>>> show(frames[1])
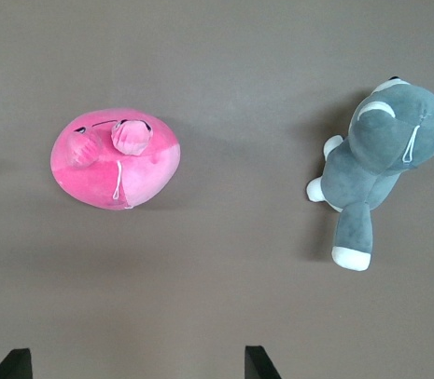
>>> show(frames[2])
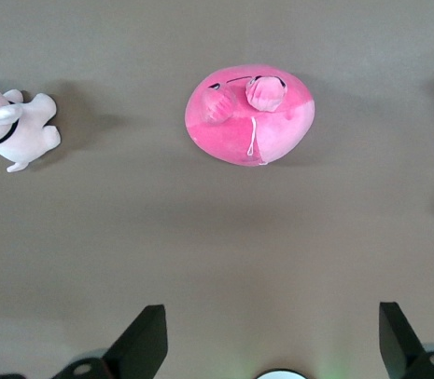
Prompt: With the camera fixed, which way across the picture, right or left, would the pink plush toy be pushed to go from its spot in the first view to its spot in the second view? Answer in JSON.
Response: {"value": "right"}

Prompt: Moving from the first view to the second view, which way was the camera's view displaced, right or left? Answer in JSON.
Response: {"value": "left"}

